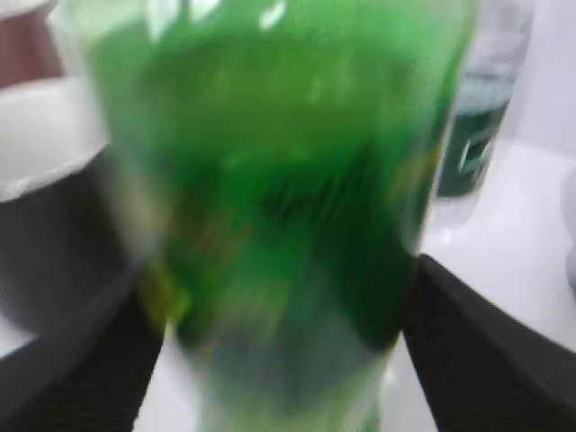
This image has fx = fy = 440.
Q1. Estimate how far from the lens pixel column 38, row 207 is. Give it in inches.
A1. Pixel column 38, row 207 sits about 5.8 in away.

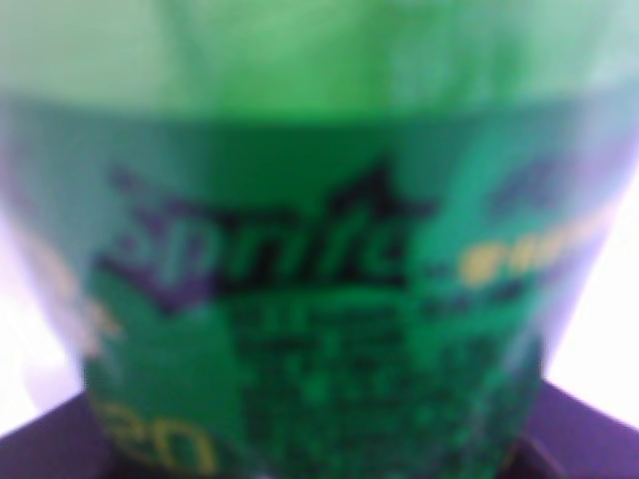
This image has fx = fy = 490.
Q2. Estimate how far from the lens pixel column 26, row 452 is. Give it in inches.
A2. Pixel column 26, row 452 sits about 2.3 in away.

